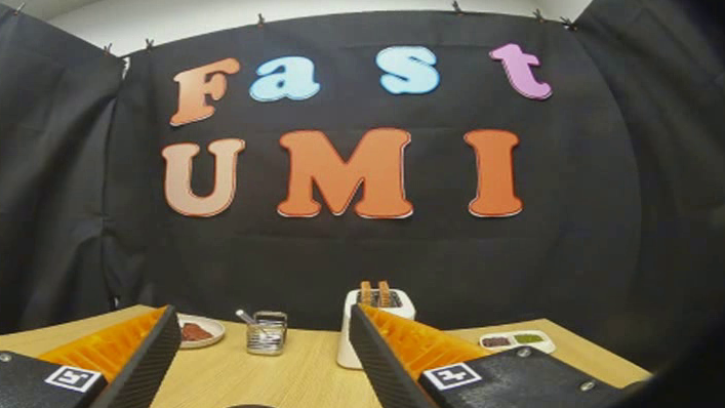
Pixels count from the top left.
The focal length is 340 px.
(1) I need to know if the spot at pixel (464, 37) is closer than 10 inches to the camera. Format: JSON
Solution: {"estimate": false}
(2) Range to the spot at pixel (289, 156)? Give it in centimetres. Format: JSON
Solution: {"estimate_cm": 91.6}
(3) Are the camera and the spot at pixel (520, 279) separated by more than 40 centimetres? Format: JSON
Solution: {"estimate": true}
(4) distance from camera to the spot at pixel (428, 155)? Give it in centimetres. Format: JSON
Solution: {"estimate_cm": 86.5}
